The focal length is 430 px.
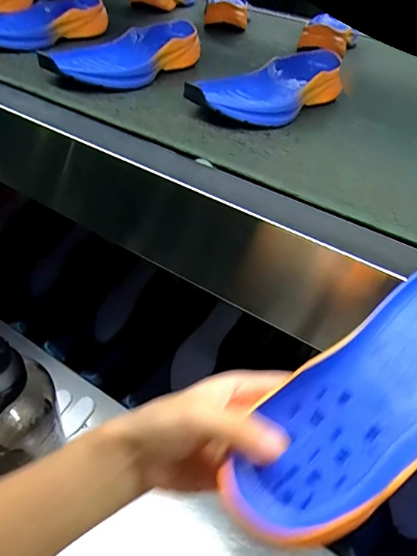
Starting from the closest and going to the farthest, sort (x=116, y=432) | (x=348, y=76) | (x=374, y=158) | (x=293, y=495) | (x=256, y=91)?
(x=293, y=495), (x=116, y=432), (x=374, y=158), (x=256, y=91), (x=348, y=76)

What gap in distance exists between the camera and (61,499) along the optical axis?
0.864ft

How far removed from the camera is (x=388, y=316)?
0.827ft

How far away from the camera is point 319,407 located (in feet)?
0.808

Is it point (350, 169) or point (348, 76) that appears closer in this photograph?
point (350, 169)

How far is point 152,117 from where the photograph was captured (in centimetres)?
45.1

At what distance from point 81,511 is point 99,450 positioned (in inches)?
1.74

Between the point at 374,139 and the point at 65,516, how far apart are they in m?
0.452

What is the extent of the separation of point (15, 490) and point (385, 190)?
364 millimetres

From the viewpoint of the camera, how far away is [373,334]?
0.822ft

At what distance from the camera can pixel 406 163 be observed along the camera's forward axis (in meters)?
0.431

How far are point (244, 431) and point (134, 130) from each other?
1.010 ft

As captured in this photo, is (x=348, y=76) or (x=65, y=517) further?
(x=348, y=76)

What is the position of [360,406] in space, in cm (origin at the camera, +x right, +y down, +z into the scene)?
(8.5, 7.2, 23.9)

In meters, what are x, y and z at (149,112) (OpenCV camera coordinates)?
(-0.064, -0.179, 0.461)

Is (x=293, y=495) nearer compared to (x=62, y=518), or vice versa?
(x=293, y=495)

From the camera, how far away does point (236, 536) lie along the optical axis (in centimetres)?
53.0

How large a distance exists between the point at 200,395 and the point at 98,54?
1.616 feet

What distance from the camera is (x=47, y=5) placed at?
0.683 m

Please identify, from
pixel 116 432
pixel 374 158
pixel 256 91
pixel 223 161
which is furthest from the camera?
pixel 256 91

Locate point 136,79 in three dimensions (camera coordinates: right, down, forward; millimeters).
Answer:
(-86, -238, 512)

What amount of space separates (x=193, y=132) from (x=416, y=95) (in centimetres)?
39.6

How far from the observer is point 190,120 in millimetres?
449
